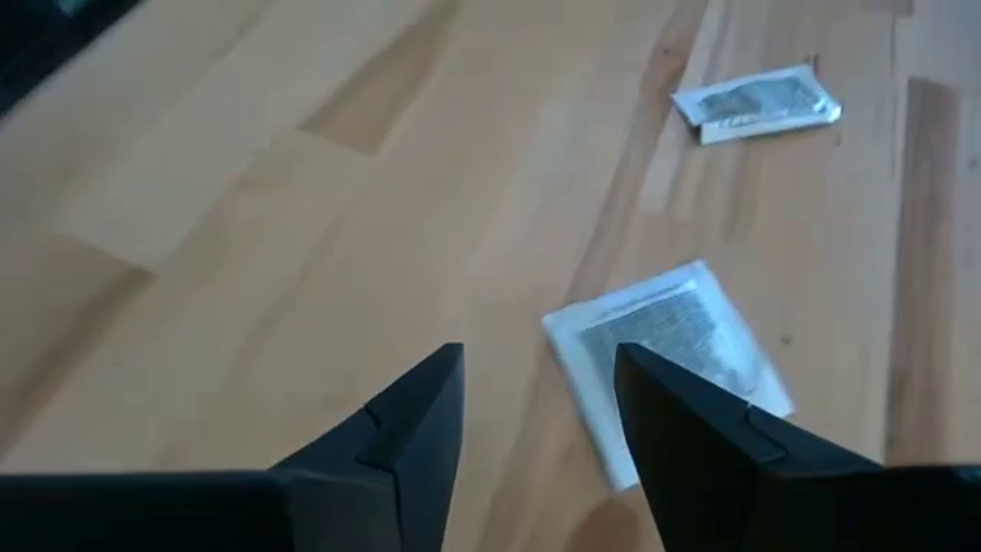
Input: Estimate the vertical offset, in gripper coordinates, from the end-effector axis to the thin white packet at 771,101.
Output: 53 mm up
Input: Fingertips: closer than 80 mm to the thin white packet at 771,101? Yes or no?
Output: no
